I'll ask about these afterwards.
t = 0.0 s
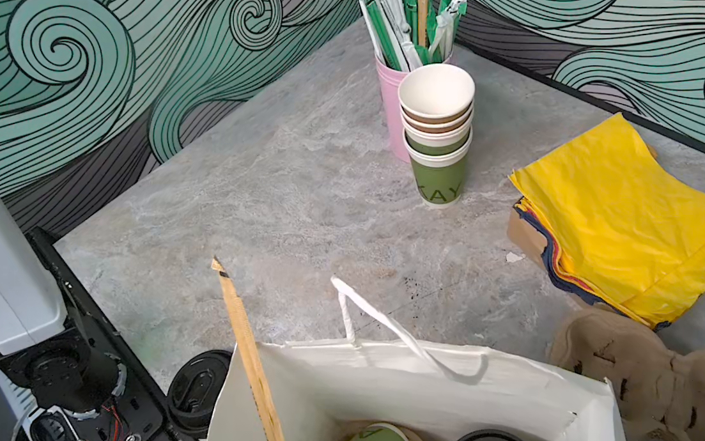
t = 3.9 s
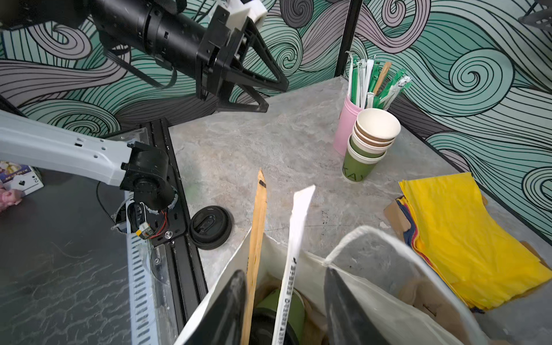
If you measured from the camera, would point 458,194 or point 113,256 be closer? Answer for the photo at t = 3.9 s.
Point 113,256.
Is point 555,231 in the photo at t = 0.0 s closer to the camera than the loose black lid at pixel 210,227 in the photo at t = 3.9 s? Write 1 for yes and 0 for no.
0
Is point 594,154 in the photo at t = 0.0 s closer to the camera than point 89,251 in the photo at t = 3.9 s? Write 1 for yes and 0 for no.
0
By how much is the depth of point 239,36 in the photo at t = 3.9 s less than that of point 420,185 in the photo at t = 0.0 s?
383 mm.
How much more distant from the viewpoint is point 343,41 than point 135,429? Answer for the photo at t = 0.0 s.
382 mm.
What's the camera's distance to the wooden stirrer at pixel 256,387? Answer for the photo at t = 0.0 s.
246 mm.
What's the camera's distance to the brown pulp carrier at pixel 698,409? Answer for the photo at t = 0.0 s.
379 mm.
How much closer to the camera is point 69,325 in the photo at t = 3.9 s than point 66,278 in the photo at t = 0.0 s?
337 mm.
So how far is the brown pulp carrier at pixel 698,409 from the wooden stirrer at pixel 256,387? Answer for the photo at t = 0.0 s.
425 mm.
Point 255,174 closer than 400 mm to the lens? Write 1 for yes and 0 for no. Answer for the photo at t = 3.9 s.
0
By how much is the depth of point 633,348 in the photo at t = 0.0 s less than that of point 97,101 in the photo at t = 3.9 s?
139 mm.
